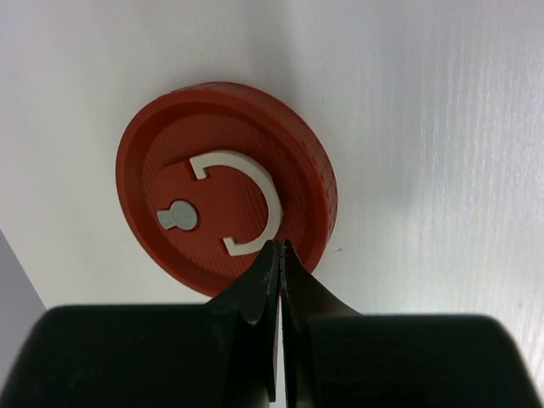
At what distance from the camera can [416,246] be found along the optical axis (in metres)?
0.16

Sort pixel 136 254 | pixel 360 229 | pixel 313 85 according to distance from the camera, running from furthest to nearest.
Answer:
pixel 136 254, pixel 360 229, pixel 313 85

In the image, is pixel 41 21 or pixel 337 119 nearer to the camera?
pixel 337 119

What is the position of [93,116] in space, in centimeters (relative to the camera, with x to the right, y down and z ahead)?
(-10.3, -5.0, 18.5)

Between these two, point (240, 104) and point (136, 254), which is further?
point (136, 254)

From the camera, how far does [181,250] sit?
19.1 centimetres

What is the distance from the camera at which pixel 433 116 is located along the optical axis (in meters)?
0.13

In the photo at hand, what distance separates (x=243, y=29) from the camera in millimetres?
139

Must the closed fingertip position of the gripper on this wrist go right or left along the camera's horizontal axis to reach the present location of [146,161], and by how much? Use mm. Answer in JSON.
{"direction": "left", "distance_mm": 68}

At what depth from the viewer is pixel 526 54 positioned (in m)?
0.11

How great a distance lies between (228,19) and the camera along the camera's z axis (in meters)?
0.14

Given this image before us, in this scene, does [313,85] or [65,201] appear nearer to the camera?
[313,85]

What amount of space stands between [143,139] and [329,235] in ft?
0.33

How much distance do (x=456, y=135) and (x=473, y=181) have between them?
0.83 inches

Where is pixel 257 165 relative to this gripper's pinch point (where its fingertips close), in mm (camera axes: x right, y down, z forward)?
(-9, -37, 2)

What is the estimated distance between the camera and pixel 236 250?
0.17 meters

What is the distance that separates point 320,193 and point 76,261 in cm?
20.7

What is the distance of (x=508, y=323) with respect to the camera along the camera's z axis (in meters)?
0.16

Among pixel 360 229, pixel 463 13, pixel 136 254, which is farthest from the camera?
pixel 136 254

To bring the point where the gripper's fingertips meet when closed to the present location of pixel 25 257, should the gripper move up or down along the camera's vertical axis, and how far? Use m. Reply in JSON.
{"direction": "down", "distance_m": 0.024}

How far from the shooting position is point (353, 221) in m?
0.16

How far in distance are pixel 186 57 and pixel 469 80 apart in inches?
4.70

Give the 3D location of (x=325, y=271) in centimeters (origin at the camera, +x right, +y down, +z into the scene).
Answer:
(2.7, 3.6, 17.9)

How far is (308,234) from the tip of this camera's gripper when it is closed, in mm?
17

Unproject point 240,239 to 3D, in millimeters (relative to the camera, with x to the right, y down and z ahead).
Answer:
(-18, 18, 169)

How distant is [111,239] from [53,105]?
0.294 ft

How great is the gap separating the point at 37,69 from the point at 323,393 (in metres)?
0.23
